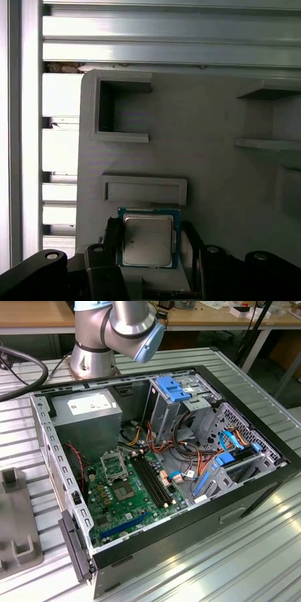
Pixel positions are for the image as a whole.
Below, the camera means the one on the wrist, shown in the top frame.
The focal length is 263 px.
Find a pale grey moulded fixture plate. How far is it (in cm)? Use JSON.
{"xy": [212, 176], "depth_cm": 18.4}
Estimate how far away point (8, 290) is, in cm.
7.9
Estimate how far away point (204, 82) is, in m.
0.180
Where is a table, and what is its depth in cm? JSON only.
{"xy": [192, 46], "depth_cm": 18.6}
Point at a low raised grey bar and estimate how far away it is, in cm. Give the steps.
Position in the image: (144, 189)
Edge pixels: (102, 187), (186, 192)
Apparent span = √((186 − 102)² + (192 − 187)²) = 84 px
Physical span ≈ 5.6 cm
Depth = focal length × physical span / apparent span = 263 × 5.6 / 84 = 17.5 cm
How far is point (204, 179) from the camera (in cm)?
18.4
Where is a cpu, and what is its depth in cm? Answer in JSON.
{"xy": [148, 242], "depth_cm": 15.6}
